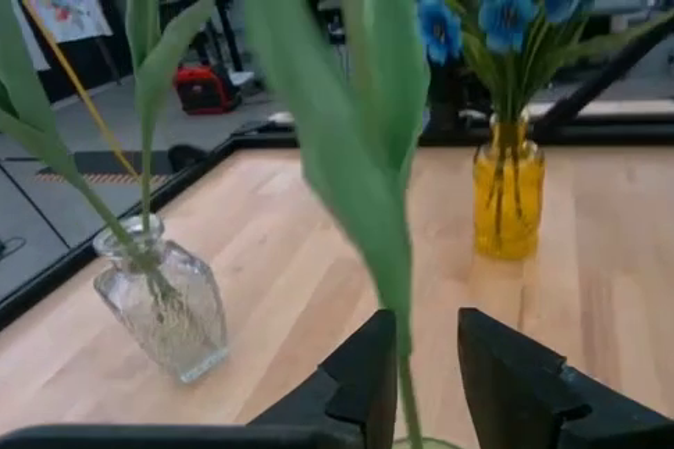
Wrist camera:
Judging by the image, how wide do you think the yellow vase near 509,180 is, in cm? It measures about 6.0 cm.
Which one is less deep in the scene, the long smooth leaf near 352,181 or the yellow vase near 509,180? I'd say the long smooth leaf.
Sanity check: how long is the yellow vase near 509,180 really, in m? around 0.125 m
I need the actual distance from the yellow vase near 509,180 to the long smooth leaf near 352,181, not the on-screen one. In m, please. I'd say 0.306 m.
